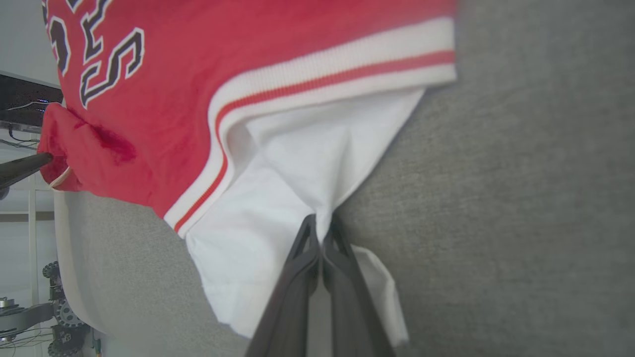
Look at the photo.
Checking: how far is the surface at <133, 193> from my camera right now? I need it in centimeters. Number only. 15.3
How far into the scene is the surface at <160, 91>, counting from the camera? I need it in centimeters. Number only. 12.5
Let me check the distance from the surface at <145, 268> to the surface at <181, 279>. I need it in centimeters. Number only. 4.4
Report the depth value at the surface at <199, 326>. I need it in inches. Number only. 5.5
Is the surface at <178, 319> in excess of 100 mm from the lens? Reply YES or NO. YES
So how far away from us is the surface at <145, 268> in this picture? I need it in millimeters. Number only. 168
